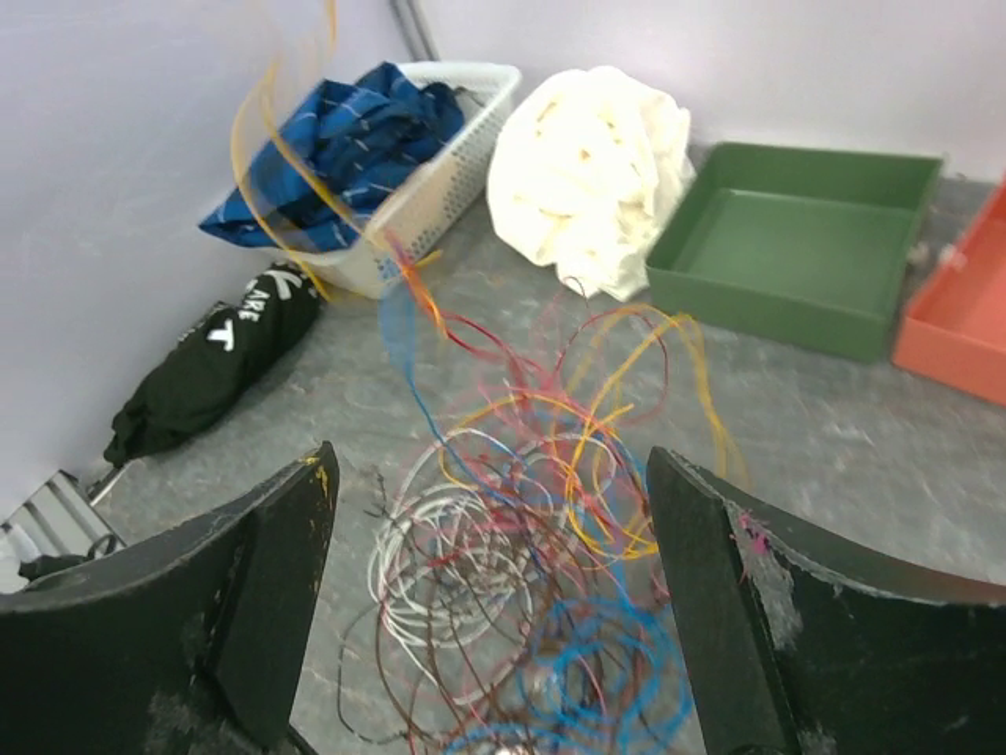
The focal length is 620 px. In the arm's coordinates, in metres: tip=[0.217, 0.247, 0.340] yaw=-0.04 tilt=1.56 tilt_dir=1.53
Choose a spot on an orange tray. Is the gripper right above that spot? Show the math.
Orange tray: at (951, 338)
Going straight down, the gripper lands at: (651, 720)
Gap right in the image ≈ 0.246 m
Gap up in the image ≈ 0.204 m
Image right, in the arm's axes = (cos(yaw), sin(yaw)) = (cos(-0.04), sin(-0.04)) = (0.999, -0.040)
Image up, in the arm's axes = (-sin(yaw), cos(yaw)) = (0.040, 0.999)
Move = gap right · image right + gap up · image up = 0.246 · (0.999, -0.040) + 0.204 · (0.040, 0.999) = (0.254, 0.194) m
Target = tip + move = (0.217, 0.247) + (0.254, 0.194) = (0.471, 0.441) m
Length of the move = √(0.254² + 0.194²) = 0.320 m
Lined up (within 0.02 m)? 0.320 ≥ 0.02, so no
